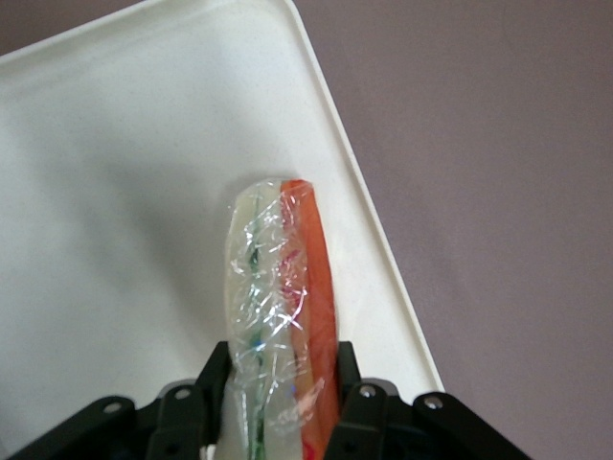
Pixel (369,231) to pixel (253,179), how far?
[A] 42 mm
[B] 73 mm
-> [B]
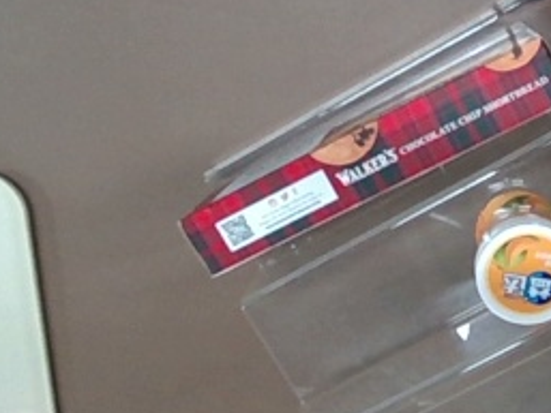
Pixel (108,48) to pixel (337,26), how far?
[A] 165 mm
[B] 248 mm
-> [A]
